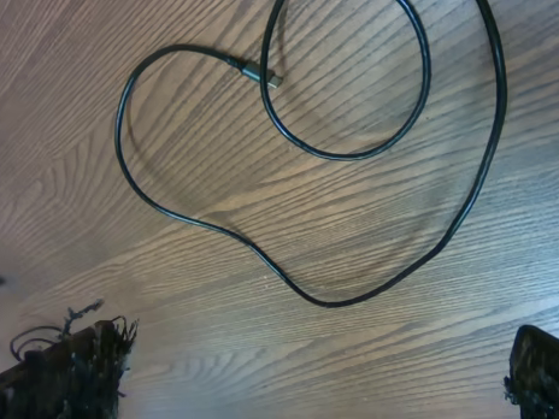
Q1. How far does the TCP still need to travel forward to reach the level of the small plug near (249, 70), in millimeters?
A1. 229 mm

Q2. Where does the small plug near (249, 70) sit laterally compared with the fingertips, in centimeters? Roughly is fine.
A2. 6 cm to the left

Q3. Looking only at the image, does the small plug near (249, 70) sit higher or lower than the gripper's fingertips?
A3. higher

